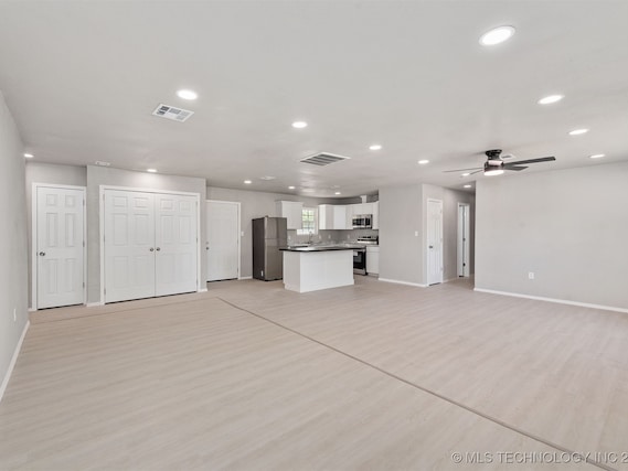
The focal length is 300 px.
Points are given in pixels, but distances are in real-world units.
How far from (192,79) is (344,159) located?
9.97 ft

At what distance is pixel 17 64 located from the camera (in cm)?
210

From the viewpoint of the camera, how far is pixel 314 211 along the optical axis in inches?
412

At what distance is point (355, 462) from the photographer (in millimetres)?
1814

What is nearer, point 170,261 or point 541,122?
point 541,122

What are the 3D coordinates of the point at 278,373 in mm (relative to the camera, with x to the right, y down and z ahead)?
(-346, 1332, 2899)

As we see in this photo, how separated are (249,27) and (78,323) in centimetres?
480

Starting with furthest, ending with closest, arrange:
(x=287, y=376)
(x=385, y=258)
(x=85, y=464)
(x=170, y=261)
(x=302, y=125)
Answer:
(x=385, y=258) > (x=170, y=261) > (x=302, y=125) > (x=287, y=376) > (x=85, y=464)

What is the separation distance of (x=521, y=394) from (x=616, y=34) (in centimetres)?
266

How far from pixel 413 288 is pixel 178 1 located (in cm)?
702

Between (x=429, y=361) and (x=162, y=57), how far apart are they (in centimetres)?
361

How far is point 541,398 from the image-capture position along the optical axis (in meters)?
2.59

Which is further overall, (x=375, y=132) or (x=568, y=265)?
(x=568, y=265)

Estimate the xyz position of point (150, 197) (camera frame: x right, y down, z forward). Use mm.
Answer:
(-3334, -765, 5988)

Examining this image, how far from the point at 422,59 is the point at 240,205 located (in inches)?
279

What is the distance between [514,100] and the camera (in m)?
2.82

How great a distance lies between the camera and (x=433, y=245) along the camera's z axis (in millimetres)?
7817

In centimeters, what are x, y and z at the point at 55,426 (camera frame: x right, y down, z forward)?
(-184, 135, 206)

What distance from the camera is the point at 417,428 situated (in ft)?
7.04

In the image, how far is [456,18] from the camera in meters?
1.70

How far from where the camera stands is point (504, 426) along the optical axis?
2.20 m

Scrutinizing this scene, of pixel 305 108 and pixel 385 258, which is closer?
pixel 305 108

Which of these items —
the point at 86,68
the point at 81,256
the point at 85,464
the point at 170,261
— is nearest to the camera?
the point at 85,464
